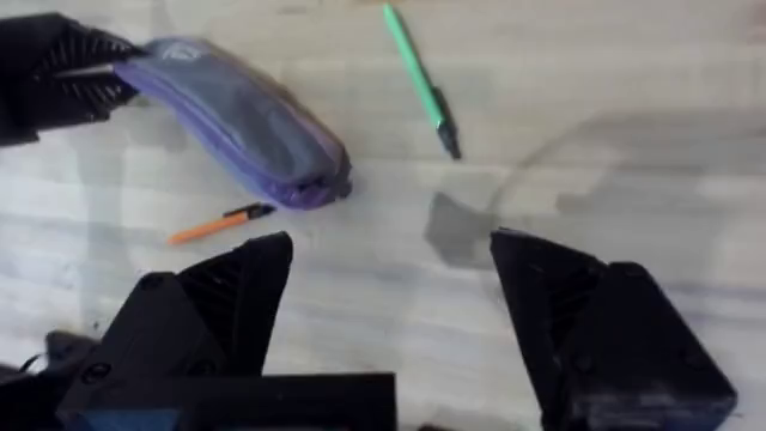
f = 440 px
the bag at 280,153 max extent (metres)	0.22
